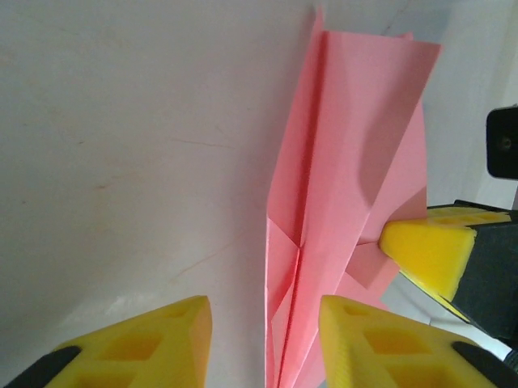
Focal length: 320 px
[request] Euclidean distance, fingertips → the paper at (350, 174)?
[reply] 3 inches
